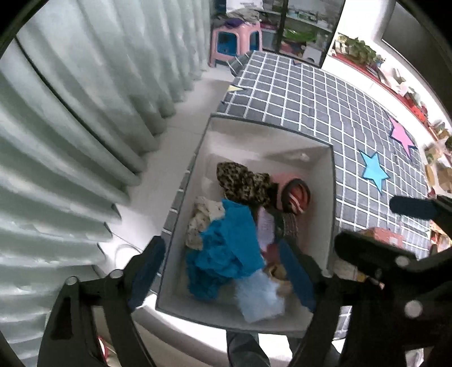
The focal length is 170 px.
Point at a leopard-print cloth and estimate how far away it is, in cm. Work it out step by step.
Pixel: (245, 187)
Endpoints: (217, 176), (269, 192)
Size in the image = sqrt((269 - 217)^2 + (192 - 176)^2) = 54 px
Actual size: about 8.9 cm
Distance from the camera = focal length * actual size / size in the image = 170 * 8.9 / 54 = 28.0 cm
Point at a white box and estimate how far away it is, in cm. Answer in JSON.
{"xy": [272, 149], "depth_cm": 30.0}
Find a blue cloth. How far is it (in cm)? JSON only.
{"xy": [229, 254], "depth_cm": 18.3}
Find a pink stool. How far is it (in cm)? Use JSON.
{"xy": [223, 51], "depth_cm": 109.6}
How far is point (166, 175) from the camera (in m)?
0.921
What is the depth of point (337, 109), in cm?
37.6
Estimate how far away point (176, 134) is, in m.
1.002
